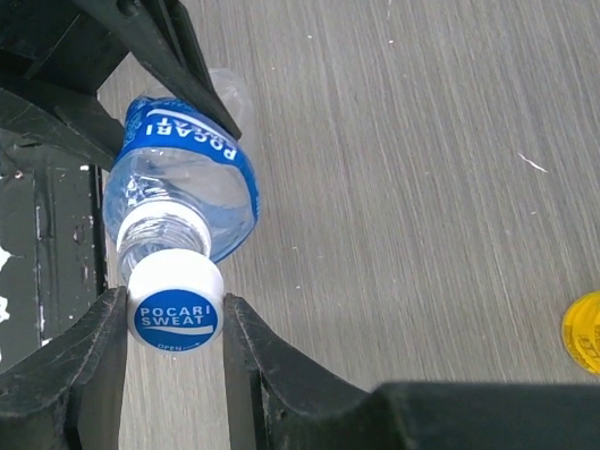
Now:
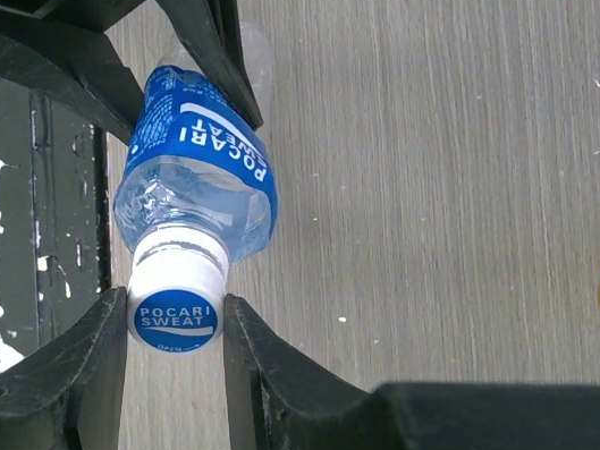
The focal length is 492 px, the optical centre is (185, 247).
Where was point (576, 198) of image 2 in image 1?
[525, 253]
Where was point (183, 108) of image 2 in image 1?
moved
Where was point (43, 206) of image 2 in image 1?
[47, 292]
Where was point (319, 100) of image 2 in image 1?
[291, 183]
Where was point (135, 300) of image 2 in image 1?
moved
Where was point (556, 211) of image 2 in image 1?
[509, 265]
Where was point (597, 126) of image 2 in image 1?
[529, 191]
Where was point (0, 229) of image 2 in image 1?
[6, 315]
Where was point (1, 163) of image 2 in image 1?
[8, 255]
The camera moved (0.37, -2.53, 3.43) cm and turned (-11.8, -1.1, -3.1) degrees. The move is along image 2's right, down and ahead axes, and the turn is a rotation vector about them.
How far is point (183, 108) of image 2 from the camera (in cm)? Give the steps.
Match in image 1: it moved, so can't triangulate
Estimated depth ≈ 18.2 cm
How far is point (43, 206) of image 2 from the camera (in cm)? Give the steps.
Match in image 1: (47, 292)
Lens distortion: small
Corrected for the turn = (47, 292) rotated by (11.8, 1.1, 3.1) degrees = (57, 183)
Parallax in y = 183 − 206 = -23 px
Pixels from centre = 183 − 247 = -64 px
Depth = (focal length × move down − pixels from centre × move ahead) / parallax = (492 × (-2.53) − (-64) × 3.43) / (-23) = (-1244.76 − (-219.52)) / (-23) = -1025.24 / (-23) = 44.6 cm
